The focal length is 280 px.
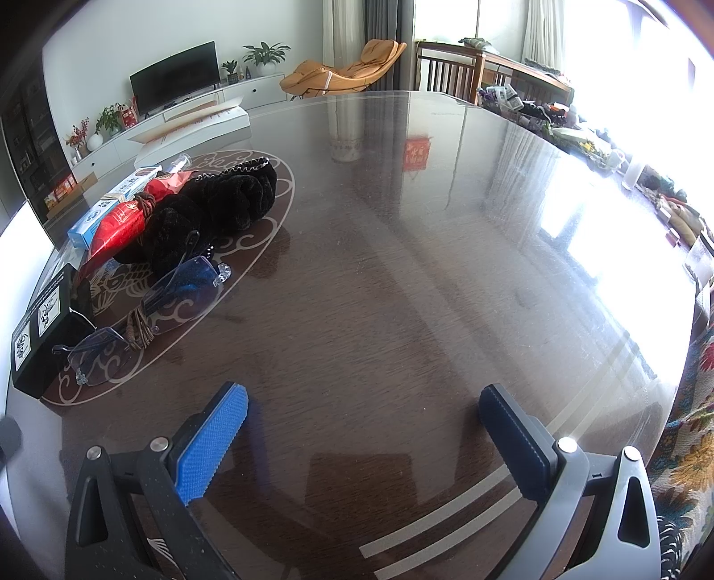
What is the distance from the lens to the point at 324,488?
0.301 ft

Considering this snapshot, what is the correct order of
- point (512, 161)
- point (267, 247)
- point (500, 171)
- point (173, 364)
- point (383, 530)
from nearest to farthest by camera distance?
point (383, 530)
point (173, 364)
point (267, 247)
point (500, 171)
point (512, 161)

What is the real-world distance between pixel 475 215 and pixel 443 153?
12.4 cm

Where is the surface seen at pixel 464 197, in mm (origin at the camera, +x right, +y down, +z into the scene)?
(88, -93, 210)

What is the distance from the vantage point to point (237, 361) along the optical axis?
12.4 cm

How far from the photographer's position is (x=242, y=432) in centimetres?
10.4

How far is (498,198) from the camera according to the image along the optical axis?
212mm

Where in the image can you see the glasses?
(147,321)

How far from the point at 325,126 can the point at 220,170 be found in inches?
6.43

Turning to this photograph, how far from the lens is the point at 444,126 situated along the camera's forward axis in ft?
1.106

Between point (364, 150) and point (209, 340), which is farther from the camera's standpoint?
point (364, 150)

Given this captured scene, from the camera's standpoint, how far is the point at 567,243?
0.594ft

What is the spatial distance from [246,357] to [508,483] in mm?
137

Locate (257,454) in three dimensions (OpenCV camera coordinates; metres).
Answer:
(-0.044, 0.063, 0.099)

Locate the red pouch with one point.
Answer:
[118, 228]

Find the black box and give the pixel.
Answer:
(39, 334)

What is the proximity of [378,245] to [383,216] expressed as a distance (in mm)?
32

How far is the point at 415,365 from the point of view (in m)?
0.124

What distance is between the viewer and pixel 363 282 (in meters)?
0.153

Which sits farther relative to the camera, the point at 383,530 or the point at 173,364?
the point at 173,364
